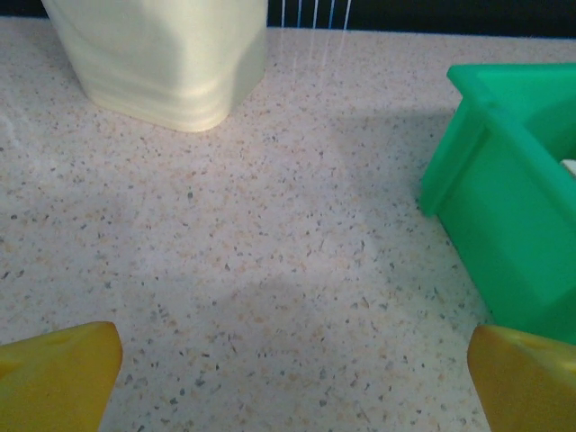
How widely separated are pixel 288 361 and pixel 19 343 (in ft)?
0.352

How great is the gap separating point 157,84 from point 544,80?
8.96 inches

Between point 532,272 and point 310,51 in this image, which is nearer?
point 532,272

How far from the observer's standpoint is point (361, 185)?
0.231 metres

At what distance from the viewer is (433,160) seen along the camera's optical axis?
0.206m

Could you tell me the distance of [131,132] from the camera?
252 mm

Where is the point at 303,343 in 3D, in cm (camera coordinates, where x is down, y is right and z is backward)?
(6.0, 0.7, -16.3)

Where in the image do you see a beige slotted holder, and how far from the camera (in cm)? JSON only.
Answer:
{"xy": [163, 54], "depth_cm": 21.2}

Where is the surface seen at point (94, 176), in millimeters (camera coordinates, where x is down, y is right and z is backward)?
(-25, -123, -222)

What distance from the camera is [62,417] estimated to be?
7.2 cm

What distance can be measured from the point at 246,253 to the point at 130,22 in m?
0.151

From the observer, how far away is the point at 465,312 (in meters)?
0.178

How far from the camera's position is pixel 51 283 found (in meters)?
0.175

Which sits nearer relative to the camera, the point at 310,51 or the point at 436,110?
the point at 436,110

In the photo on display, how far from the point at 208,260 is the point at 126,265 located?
0.043 meters

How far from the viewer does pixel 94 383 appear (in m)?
0.083

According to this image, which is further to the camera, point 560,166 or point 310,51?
point 310,51

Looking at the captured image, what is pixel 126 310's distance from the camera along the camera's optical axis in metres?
0.168
